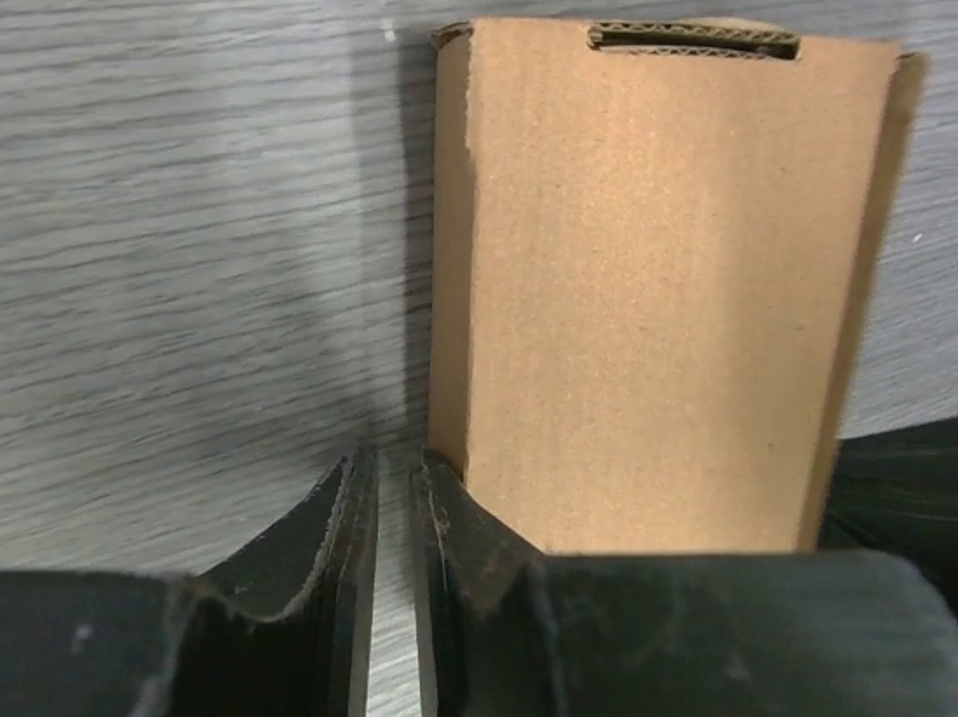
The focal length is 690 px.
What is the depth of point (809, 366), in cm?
14.1
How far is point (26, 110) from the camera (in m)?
0.11
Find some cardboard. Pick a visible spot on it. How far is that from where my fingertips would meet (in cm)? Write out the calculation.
Where the fingertips would meet: pixel (392, 463), depth ~ 14.9 cm
Cardboard: pixel (667, 192), depth ~ 12.3 cm
Forward = object depth - fingertip depth = 12.3 - 14.9 = -2.6 cm
Right of the fingertips ~ 5.1 cm
Down from the fingertips ~ -5.2 cm
Straight-line distance = sqrt(forward**2 + right**2 + down**2) = sqrt((-2.6)**2 + 5.1**2 + (-5.2)**2) = 7.7 cm
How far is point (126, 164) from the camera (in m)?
0.12
